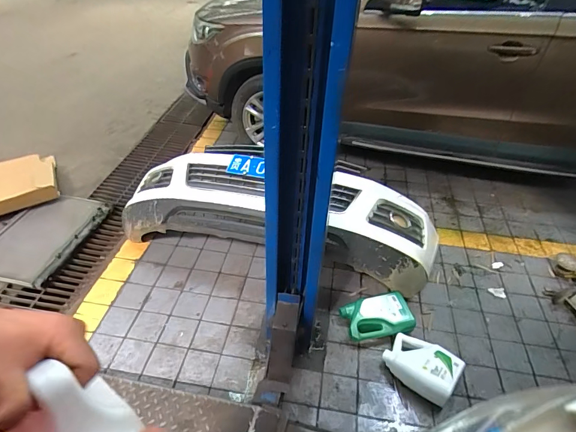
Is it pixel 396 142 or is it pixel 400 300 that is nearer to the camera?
pixel 400 300

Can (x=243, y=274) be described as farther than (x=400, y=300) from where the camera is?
Yes

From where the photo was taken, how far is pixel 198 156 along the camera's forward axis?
6.515ft

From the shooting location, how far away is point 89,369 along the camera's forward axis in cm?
30.5

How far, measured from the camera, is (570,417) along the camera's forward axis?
44.8 cm

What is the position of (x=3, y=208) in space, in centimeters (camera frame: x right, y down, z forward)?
(-167.3, -4.2, 216.5)

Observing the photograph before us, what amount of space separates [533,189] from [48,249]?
256.6cm

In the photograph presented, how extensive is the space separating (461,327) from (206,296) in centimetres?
120.4

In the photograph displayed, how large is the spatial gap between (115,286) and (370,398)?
4.524 feet

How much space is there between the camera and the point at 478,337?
154.1cm

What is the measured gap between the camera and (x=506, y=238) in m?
1.76

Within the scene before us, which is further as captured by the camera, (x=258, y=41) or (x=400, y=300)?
(x=258, y=41)

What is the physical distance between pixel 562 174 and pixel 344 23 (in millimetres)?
1467

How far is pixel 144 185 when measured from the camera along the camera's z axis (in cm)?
204.8

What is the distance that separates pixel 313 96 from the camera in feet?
3.07

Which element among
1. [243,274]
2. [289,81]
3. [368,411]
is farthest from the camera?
[243,274]

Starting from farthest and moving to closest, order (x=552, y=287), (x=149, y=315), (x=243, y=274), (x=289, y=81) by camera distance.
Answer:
(x=243, y=274), (x=149, y=315), (x=552, y=287), (x=289, y=81)

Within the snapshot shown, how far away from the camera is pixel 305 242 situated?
4.410 ft

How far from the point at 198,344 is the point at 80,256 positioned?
0.89 metres

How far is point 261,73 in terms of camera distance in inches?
85.71

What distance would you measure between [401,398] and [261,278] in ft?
2.88

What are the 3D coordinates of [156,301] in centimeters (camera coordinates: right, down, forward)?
(-66.8, 43.6, 187.1)

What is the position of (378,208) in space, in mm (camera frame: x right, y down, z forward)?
(397, -31, 1618)
